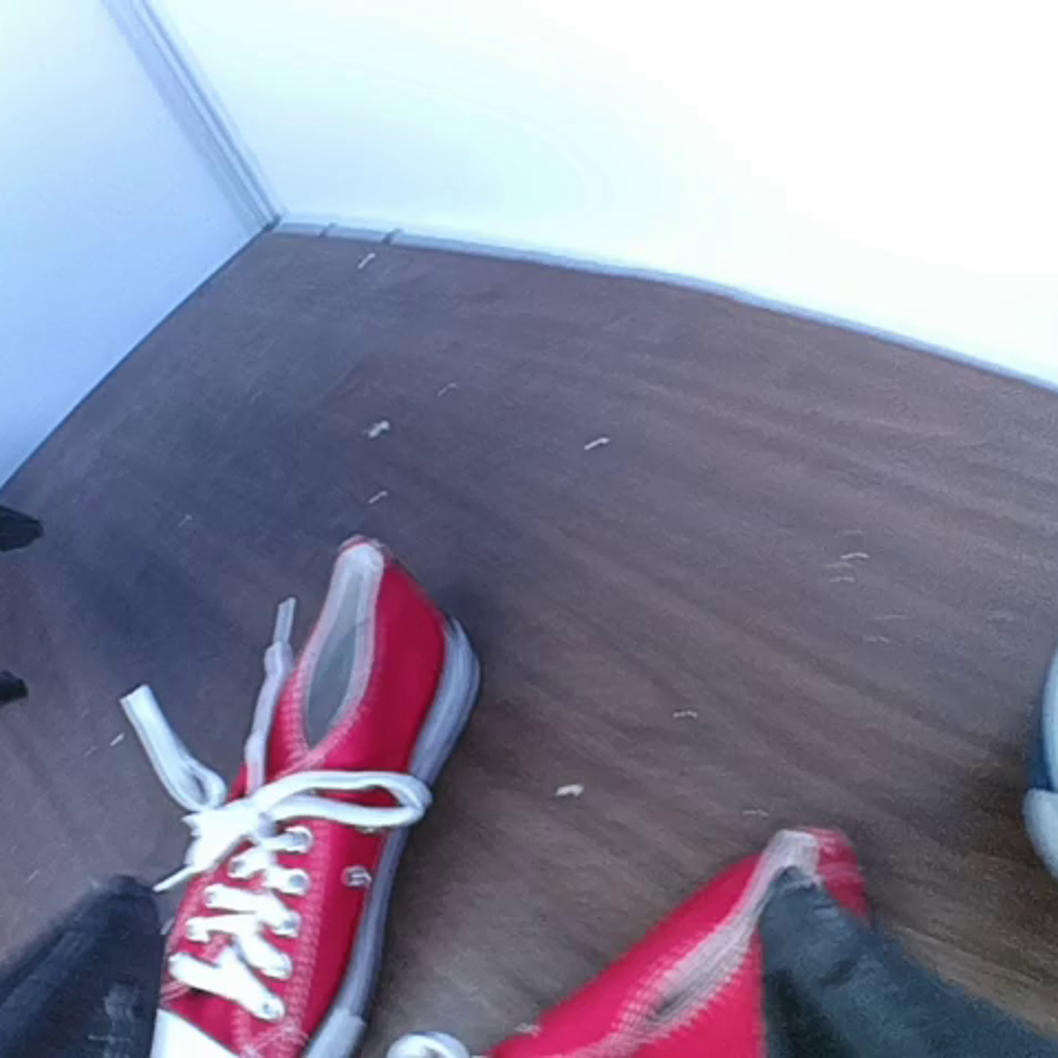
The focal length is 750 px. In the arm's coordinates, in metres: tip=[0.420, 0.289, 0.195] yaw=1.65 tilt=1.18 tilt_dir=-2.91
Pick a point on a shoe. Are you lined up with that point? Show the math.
Shoe: at (294, 849)
Going straight down, the gripper lands at: (610, 995)
Gap right in the picture ≈ -0.108 m
Gap up in the picture ≈ 0.059 m
Picture right, in the arm's axes = (cos(yaw), sin(yaw)) = (cos(1.65), sin(1.65)) = (-0.079, 0.997)
Picture up, in the arm's axes = (-sin(yaw), cos(yaw)) = (-0.997, -0.079)
Move = gap right × picture right + gap up × picture up = -0.108 × (-0.079, 0.997) + 0.059 × (-0.997, -0.079) = (-0.050, -0.112) m
Target = tip + move = (0.420, 0.289) + (-0.050, -0.112) = (0.370, 0.177) m
Distance to move = √((-0.050)² + (-0.112)²) = 0.123 m
Lined up (within 0.02 m)? 0.123 ≥ 0.02, so no
